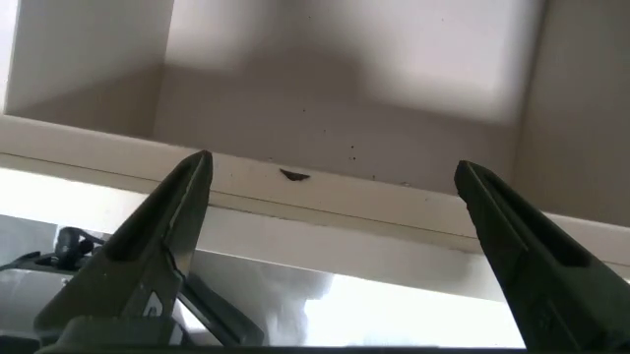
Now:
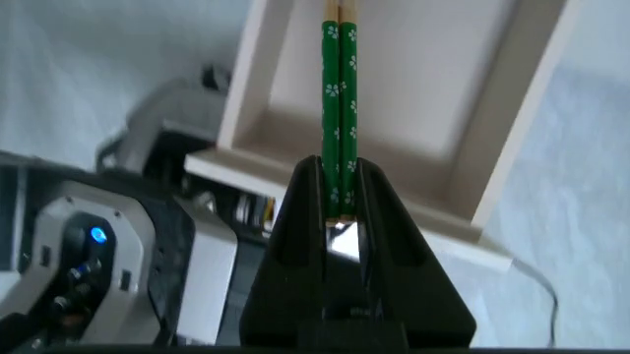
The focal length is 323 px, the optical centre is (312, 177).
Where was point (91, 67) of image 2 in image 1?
out of view
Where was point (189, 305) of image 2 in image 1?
out of view
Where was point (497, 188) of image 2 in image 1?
out of view
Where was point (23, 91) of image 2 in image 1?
out of view
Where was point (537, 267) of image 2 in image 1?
out of view
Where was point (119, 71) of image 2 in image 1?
out of view
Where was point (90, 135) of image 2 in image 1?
out of view
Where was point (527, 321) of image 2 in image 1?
out of view
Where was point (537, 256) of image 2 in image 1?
out of view
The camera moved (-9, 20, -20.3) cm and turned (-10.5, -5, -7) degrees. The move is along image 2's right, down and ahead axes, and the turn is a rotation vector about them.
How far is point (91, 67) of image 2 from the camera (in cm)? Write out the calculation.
In image 1: out of view, so can't triangulate
Estimated depth ≈ 93.0 cm
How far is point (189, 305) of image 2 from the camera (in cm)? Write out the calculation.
In image 1: out of view, so can't triangulate
Estimated depth ≈ 36.6 cm
